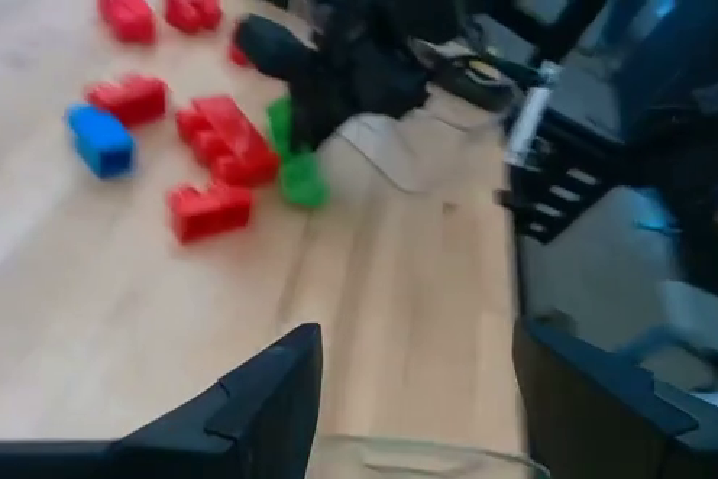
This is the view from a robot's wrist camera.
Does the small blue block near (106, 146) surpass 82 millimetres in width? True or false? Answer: false
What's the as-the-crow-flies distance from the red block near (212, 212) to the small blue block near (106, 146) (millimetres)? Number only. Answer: 94
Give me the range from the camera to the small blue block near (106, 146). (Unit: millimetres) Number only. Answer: 363
